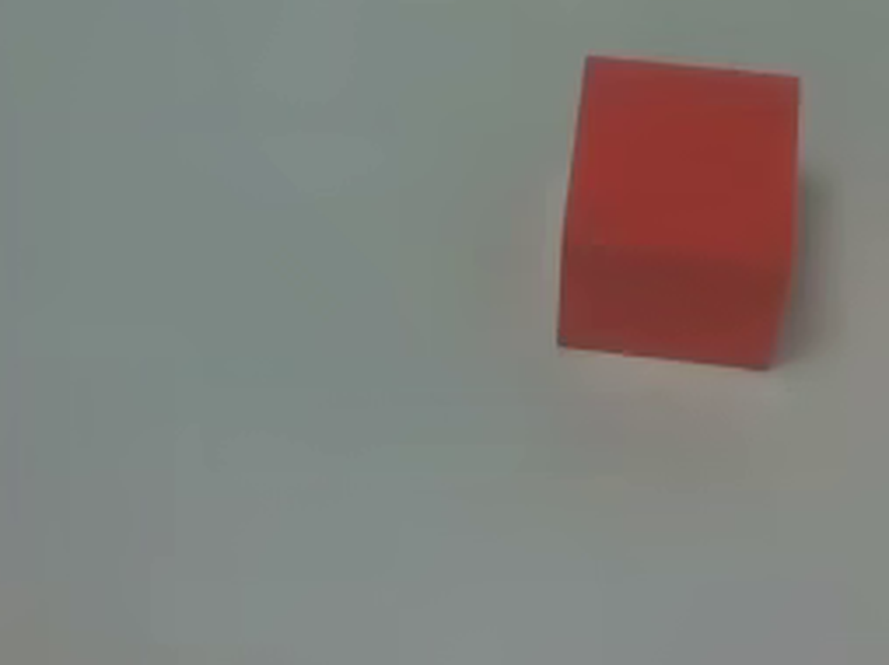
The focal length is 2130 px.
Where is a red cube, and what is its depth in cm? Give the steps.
Position in the image: (680, 211)
Endpoints: (667, 357), (699, 68)
Apparent size = sqrt((699 - 667)^2 + (357 - 68)^2) = 291 px
Actual size: about 5.4 cm
Depth = focal length * actual size / apparent size = 2130 * 5.4 / 291 = 39.5 cm
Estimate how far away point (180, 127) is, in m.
0.434
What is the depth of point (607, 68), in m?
0.392
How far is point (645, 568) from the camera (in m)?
0.373
